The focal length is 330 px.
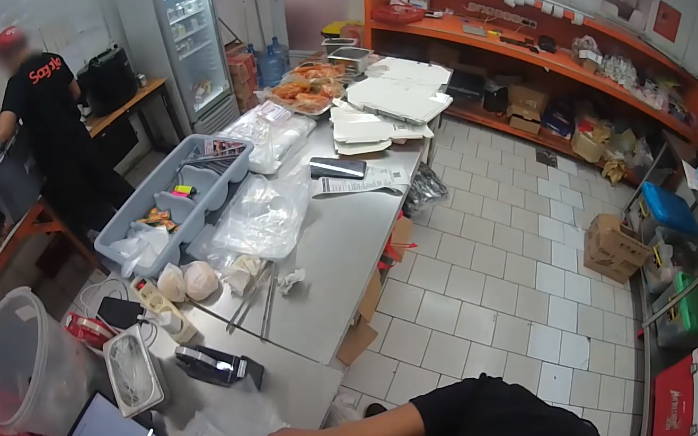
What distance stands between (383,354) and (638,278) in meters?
1.712

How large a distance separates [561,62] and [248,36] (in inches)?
121.24

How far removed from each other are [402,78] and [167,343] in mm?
1356

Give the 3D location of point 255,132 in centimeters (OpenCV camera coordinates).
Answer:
(-32.6, -30.2, 108.8)

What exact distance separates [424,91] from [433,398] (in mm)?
1206

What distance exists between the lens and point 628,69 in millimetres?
1777

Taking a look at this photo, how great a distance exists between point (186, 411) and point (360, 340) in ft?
2.904

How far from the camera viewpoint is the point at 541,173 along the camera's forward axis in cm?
228.1

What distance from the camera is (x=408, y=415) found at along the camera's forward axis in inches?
11.87

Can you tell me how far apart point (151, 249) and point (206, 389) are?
0.362 m

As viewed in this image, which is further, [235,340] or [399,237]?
[399,237]

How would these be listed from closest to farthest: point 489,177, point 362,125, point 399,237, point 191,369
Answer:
1. point 191,369
2. point 362,125
3. point 399,237
4. point 489,177

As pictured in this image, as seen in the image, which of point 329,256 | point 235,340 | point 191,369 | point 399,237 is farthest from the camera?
point 399,237

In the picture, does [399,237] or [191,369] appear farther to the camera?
[399,237]

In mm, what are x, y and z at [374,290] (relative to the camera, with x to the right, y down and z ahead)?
(107, 302, 1341)

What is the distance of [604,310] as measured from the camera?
4.702 ft

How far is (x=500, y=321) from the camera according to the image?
1491 mm

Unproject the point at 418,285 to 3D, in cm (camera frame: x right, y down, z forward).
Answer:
(36.5, 35.2, 166.6)

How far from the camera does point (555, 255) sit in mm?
1749

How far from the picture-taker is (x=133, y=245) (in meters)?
0.707

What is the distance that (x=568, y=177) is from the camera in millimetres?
2239

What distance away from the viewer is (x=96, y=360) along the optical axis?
1.594ft

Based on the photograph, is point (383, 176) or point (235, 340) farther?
point (383, 176)
